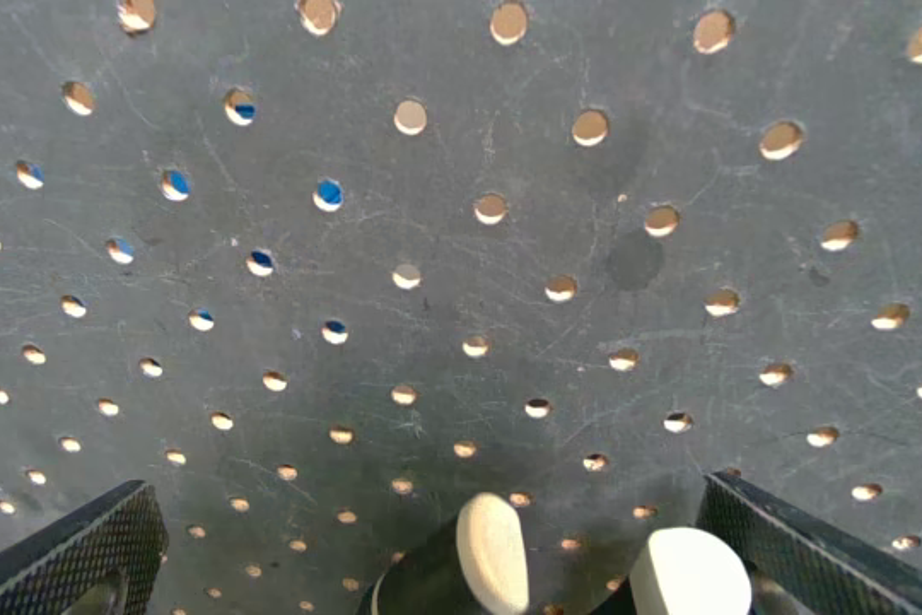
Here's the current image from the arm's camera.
- How far forward is the pegboard at (367,258), measured from the fingertips along where the gripper points? No need to be exact.
- 18 millimeters.
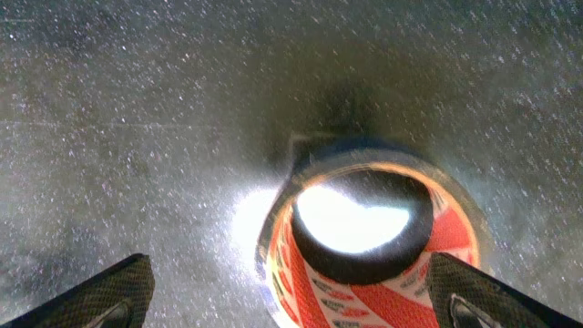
- How far forward is the tape roll at (311,301), measured from the fingertips along where the gripper points? No need to be exact.
- 26 millimeters.
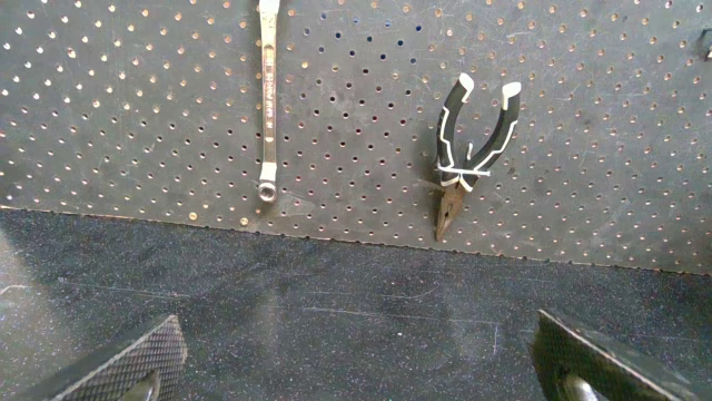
- How far forward is the pegboard at (131,84), measured from the fingertips along where the gripper points? No need to be exact.
- 241 millimeters.
